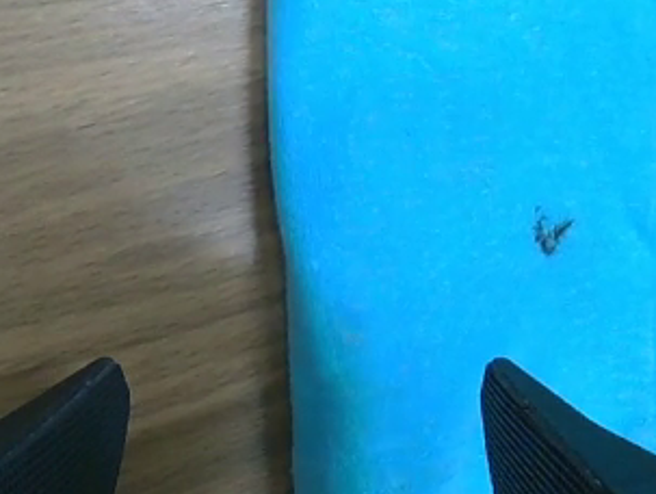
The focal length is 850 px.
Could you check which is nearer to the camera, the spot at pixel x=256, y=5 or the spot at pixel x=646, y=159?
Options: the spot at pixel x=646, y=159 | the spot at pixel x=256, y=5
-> the spot at pixel x=256, y=5
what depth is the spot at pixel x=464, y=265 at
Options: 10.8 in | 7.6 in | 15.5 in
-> 7.6 in
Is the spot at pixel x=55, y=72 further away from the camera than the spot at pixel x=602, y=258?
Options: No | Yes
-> No
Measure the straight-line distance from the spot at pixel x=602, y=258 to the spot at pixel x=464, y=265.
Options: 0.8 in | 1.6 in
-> 1.6 in
